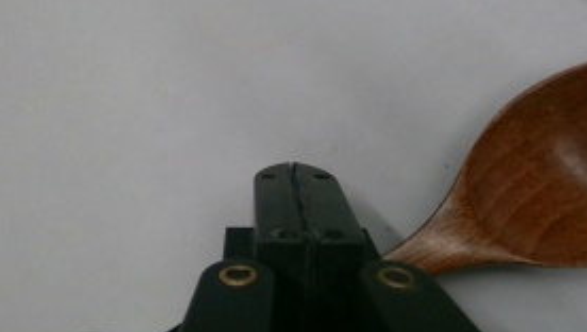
The picture puts the wooden spoon at column 579, row 167 at a depth of 107 mm.
The spot at pixel column 69, row 179 is at a depth of 123 mm.
Between the spot at pixel column 141, row 235 and the spot at pixel column 315, row 50, the one more in the foreground is the spot at pixel column 141, row 235.
Of the spot at pixel column 5, row 73 and the spot at pixel column 417, row 186, the one farther from the camera is the spot at pixel column 5, row 73.
Judging by eye, the spot at pixel column 41, row 307 is 109 mm from the camera.
The wooden spoon at column 579, row 167 and the spot at pixel column 69, row 179 sit about 125 mm from each other.
